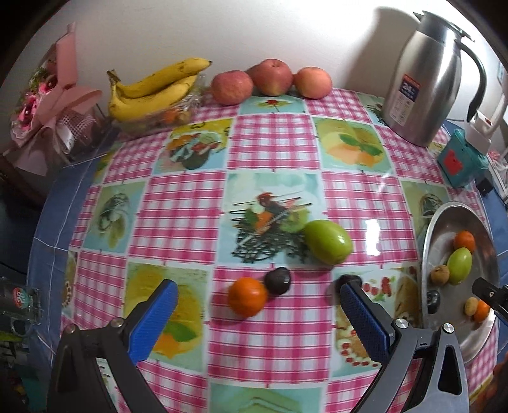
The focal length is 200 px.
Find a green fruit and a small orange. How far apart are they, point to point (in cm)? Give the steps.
Green fruit: pixel (327, 240), depth ≈ 17.0 cm
Small orange: pixel (247, 294), depth ≈ 16.0 cm
Gap across the image ≈ 8.5 cm
Depth gap = 17.0 − 16.0 = 1.0 cm
Distance = √(gap across the image² + depth gap²) = √(8.5² + 1.0²) = 8.6 cm
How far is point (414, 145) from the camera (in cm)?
25.8
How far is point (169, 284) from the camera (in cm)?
9.9
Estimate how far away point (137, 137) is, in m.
0.317
